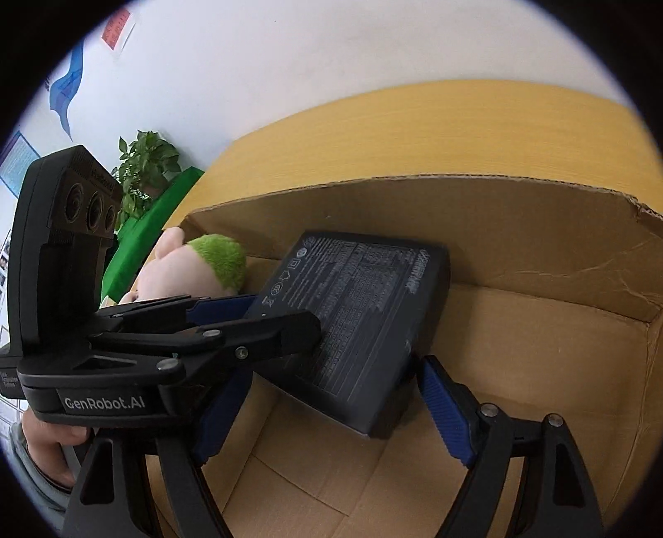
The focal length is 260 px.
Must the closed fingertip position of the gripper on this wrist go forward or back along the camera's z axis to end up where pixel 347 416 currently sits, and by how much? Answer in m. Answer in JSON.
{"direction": "back", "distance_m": 0.029}

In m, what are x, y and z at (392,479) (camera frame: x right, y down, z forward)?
(0.036, 0.118, 0.120)

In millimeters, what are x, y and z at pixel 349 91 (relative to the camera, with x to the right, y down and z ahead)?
(38, -456, 469)

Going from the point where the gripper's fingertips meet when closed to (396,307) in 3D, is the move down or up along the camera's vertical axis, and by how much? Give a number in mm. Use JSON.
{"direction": "up", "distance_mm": 26}

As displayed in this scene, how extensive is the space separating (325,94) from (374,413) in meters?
0.66

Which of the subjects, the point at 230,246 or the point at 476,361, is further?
the point at 230,246

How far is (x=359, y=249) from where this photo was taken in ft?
0.50

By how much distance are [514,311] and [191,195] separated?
753 mm

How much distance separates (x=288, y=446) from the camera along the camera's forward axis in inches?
6.22

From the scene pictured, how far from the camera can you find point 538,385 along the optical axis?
0.11 meters

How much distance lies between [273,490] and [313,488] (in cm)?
3.5

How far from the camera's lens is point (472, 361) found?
0.447 ft

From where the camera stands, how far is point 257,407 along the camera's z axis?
0.18 metres

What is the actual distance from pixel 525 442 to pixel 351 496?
0.12 metres

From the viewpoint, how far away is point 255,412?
0.18 meters

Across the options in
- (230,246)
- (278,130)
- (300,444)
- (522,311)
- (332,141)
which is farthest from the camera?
(278,130)

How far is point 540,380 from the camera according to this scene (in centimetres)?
10.8

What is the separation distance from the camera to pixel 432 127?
11.23 inches

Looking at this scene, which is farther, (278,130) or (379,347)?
(278,130)

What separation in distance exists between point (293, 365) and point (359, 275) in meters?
0.06

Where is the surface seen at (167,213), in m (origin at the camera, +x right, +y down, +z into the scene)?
(-0.696, -0.305, 0.875)

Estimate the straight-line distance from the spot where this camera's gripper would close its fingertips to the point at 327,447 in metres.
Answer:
0.07

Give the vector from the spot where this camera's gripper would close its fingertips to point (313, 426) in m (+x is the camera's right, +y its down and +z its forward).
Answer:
(-0.015, 0.061, 0.029)

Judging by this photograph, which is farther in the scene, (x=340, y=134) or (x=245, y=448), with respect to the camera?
(x=340, y=134)

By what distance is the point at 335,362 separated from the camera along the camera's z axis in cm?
11.7

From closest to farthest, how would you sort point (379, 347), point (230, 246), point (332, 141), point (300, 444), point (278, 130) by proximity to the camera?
point (379, 347) → point (300, 444) → point (230, 246) → point (332, 141) → point (278, 130)

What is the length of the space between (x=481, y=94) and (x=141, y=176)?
1143mm
